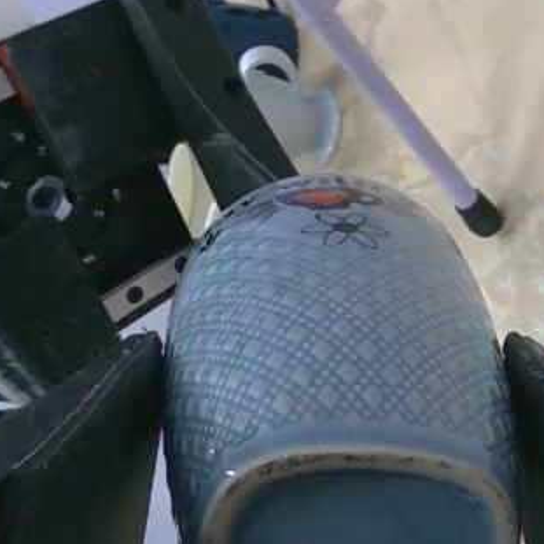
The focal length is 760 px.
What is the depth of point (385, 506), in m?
0.10
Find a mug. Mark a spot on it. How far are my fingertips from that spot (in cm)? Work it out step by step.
Where the fingertips would meet: at (333, 390), depth ~ 14.8 cm
Mug: at (336, 415), depth ~ 9.9 cm
Ahead = object depth - fingertip depth = 9.9 - 14.8 = -4.9 cm
Right of the fingertips ~ 0.1 cm
Down from the fingertips ~ -0.5 cm
Total distance = sqrt(ahead**2 + right**2 + down**2) = sqrt((-4.9)**2 + 0.1**2 + (-0.5)**2) = 4.9 cm
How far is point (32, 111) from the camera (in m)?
0.22
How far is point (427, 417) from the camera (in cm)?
10.2
